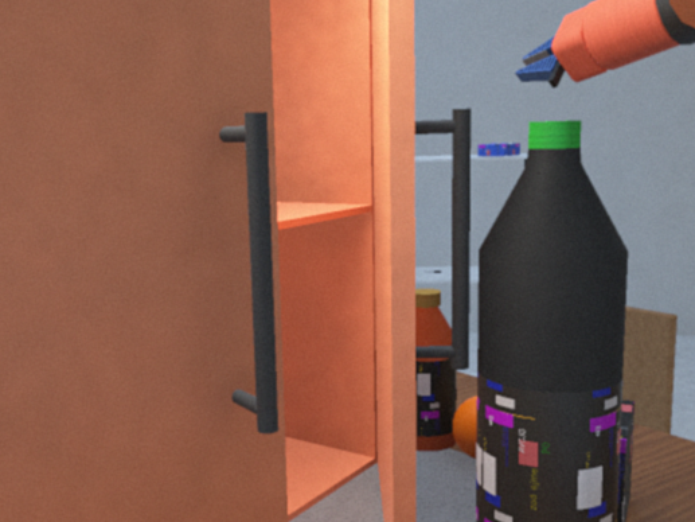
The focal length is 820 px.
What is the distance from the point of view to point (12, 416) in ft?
1.199

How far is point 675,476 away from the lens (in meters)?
0.746

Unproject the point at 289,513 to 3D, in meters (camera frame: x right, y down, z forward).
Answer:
(-0.047, 0.203, 0.658)

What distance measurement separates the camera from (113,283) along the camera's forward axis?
0.388 m

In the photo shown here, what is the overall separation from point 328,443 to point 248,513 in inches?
13.78

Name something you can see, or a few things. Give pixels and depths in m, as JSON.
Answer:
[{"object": "bottle", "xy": [550, 394], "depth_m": 0.492}]

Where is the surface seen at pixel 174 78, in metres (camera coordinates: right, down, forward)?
(-0.084, -0.088, 0.395)

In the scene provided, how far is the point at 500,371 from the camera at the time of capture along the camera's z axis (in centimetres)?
50.7

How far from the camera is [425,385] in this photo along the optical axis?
0.790 metres

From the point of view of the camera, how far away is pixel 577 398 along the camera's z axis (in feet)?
1.615

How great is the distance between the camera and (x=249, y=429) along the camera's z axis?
1.458ft

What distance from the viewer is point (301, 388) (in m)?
0.804

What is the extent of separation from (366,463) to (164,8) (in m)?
0.490
